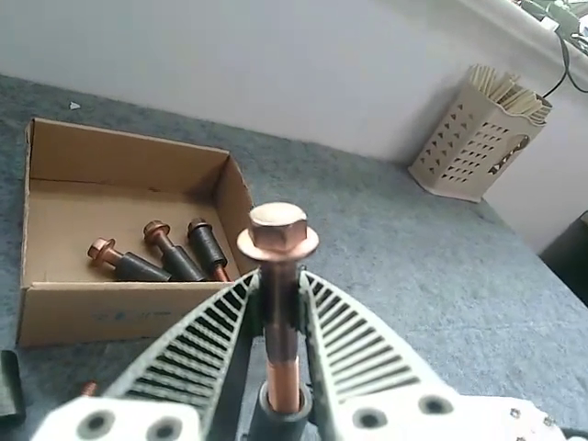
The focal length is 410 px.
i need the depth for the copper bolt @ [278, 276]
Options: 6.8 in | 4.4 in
4.4 in
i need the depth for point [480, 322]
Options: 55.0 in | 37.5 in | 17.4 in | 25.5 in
17.4 in
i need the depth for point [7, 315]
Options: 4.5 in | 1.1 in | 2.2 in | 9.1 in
9.1 in
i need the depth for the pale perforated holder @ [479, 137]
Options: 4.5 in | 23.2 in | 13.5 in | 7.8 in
23.2 in
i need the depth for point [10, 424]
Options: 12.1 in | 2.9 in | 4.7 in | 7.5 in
7.5 in
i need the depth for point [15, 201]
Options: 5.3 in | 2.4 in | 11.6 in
11.6 in
